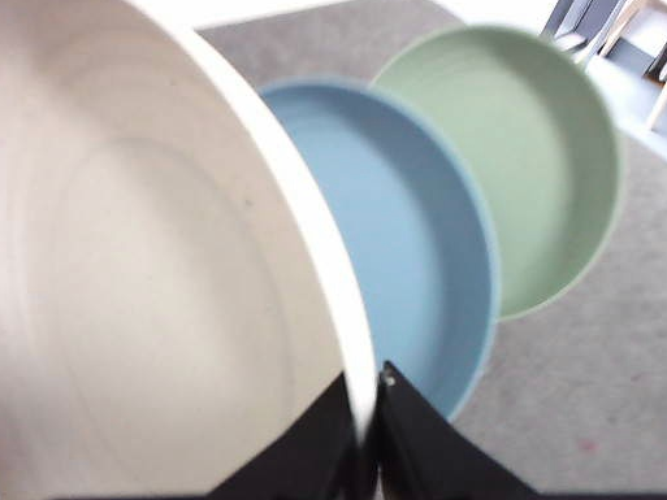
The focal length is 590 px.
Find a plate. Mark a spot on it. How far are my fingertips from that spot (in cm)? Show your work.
Where the fingertips would meet: pixel (369, 382), depth ~ 13.3 cm
Plate: pixel (410, 216), depth ~ 30.2 cm
Ahead = object depth - fingertip depth = 30.2 - 13.3 = 16.9 cm
Right of the fingertips ~ 2.1 cm
Down from the fingertips ~ -5.1 cm
Distance = sqrt(ahead**2 + right**2 + down**2) = sqrt(16.9**2 + 2.1**2 + (-5.1)**2) = 17.8 cm
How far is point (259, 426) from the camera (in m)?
0.165
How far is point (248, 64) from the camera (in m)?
0.612
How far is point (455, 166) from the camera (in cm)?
28.4
